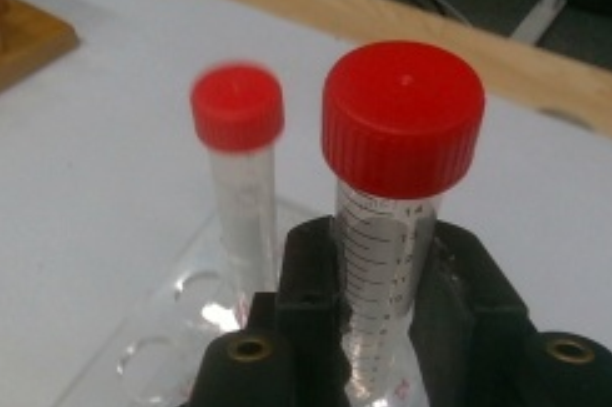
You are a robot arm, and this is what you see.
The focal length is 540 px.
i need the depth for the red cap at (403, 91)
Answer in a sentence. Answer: From the lens, the red cap at (403, 91) is about 6.5 cm away.
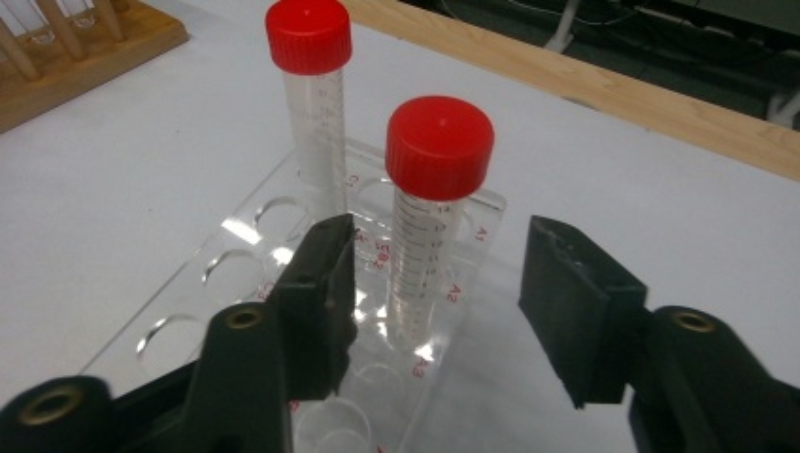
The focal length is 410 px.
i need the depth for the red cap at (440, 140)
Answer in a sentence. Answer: From the lens, the red cap at (440, 140) is about 7.6 cm away.
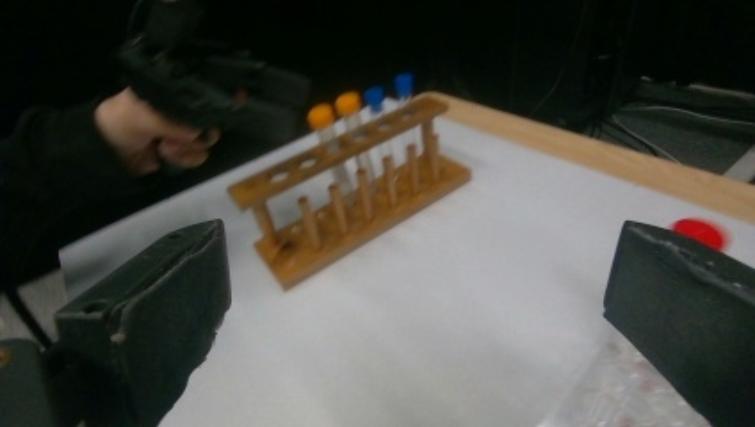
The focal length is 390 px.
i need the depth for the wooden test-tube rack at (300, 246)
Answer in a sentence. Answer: From the lens, the wooden test-tube rack at (300, 246) is about 37.2 cm away.
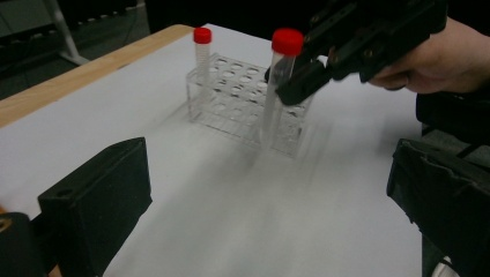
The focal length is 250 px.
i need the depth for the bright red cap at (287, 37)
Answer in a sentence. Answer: From the lens, the bright red cap at (287, 37) is about 16.6 cm away.
